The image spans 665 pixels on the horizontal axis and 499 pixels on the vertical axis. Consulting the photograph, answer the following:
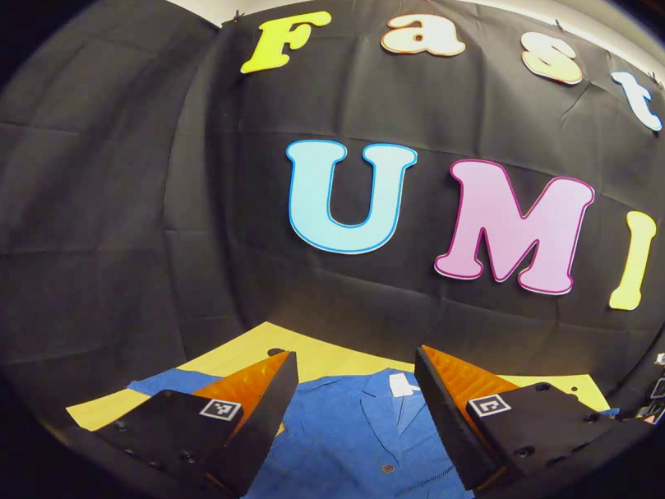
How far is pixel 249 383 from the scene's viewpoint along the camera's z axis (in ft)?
0.341

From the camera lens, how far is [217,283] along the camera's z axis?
0.922 meters

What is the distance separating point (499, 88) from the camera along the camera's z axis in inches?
16.91

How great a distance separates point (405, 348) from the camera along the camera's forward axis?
0.686 meters

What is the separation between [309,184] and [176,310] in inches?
30.02

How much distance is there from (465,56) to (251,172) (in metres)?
0.732

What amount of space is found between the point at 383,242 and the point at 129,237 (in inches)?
32.28

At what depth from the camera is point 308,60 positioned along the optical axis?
0.599m

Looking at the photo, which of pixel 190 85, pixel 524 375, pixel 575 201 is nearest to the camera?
pixel 575 201

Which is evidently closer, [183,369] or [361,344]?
[183,369]

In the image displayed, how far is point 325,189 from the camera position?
65.3 centimetres

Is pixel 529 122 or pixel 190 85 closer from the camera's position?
pixel 529 122

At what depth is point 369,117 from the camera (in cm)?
57.8

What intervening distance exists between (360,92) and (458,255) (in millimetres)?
532

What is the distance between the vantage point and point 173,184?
0.802 metres

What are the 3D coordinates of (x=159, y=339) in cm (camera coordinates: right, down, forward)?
(-68.3, 40.4, 80.9)

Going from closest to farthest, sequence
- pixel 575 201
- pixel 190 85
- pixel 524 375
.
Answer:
pixel 575 201 < pixel 524 375 < pixel 190 85

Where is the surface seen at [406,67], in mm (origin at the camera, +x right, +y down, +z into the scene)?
(183, -538, 511)

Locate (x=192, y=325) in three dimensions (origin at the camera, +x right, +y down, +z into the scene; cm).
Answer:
(-57.1, 35.4, 92.1)

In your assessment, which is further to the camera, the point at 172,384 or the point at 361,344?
the point at 361,344

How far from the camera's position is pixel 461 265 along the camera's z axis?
56.0 cm

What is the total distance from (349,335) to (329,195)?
463 millimetres

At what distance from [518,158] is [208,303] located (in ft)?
3.703
